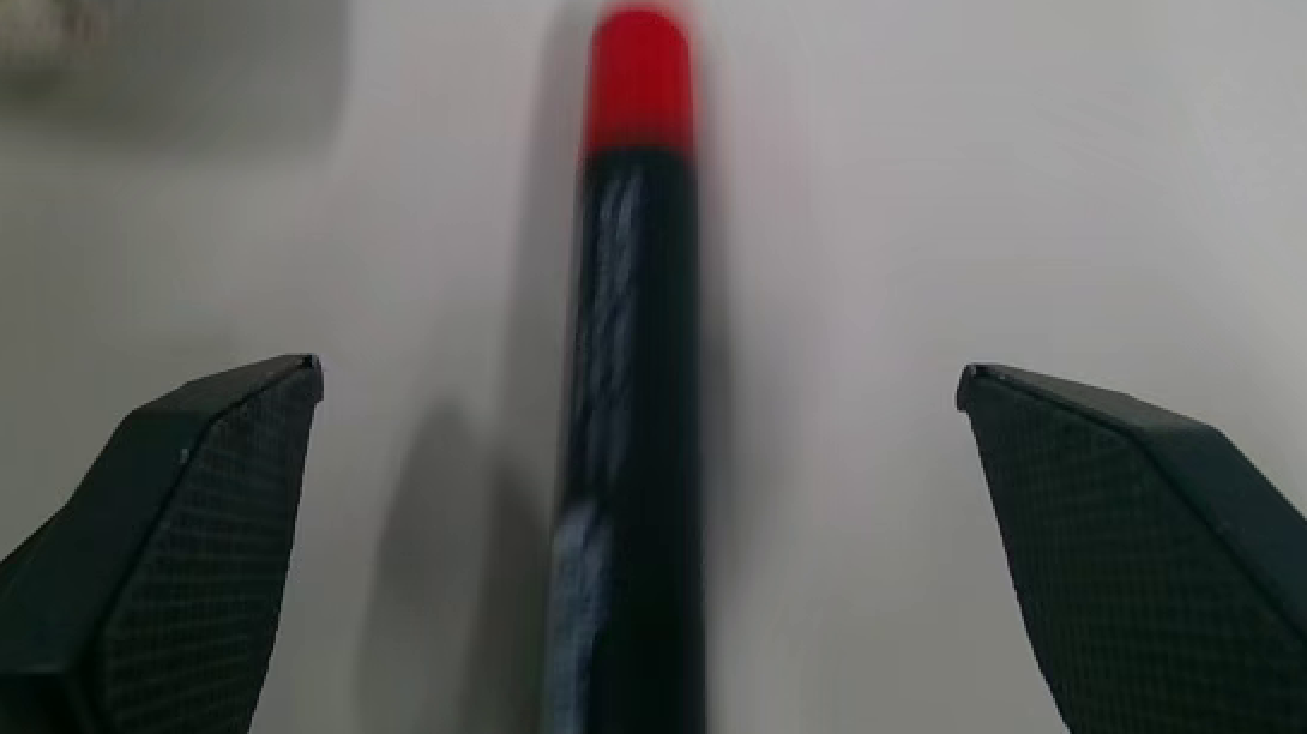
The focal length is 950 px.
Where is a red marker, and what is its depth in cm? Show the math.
Location: (629, 454)
Edges: (562, 456), (701, 456)
Apparent span = 701 - 562 = 139 px
Actual span ≈ 1.8 cm
Depth = focal length · actual span / apparent span = 950 · 1.8 / 139 = 12.3 cm
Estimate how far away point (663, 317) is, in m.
0.13
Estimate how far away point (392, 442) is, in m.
0.13
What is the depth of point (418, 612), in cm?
11.9
